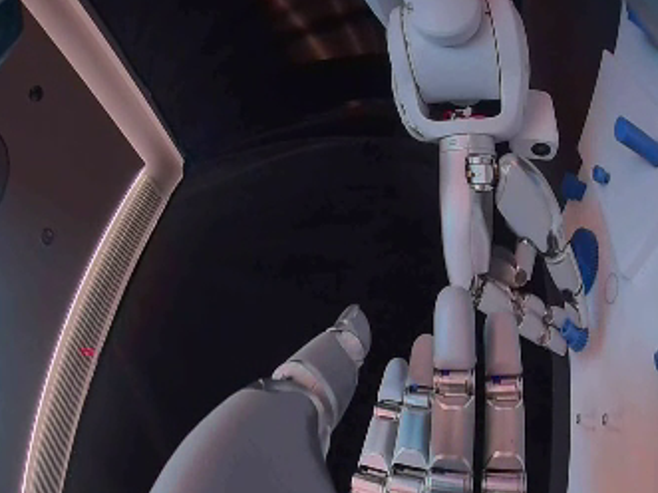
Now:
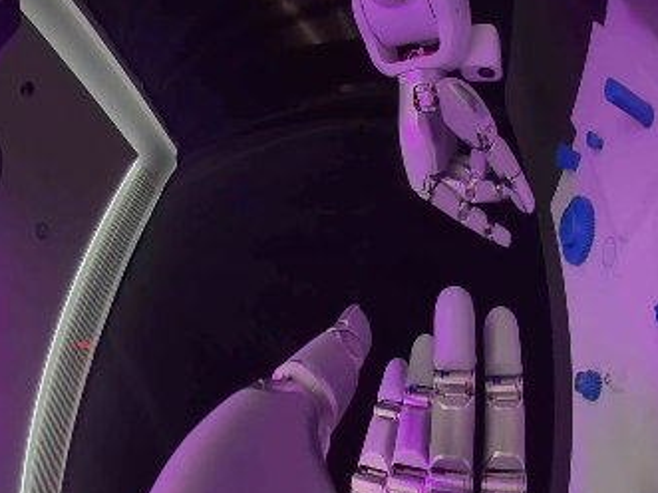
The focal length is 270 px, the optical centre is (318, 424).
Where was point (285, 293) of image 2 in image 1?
[287, 310]
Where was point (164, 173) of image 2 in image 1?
[170, 183]
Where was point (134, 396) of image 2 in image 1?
[136, 405]
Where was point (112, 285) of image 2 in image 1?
[116, 292]
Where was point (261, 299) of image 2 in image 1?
[263, 315]
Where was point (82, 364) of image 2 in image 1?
[86, 369]
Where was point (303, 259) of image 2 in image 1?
[306, 277]
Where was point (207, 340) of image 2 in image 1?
[210, 354]
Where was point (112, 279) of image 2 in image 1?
[117, 286]
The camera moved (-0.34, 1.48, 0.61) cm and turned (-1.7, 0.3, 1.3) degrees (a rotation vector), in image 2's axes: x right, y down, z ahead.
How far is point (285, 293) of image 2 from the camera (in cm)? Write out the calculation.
Same point in image 1: (287, 310)
Lens distortion: too large to triangulate
Depth by eye ≈ 65.3 cm
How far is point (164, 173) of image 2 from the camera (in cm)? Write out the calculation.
Same point in image 1: (170, 183)
Lens distortion: too large to triangulate
Depth by eye ≈ 124.7 cm
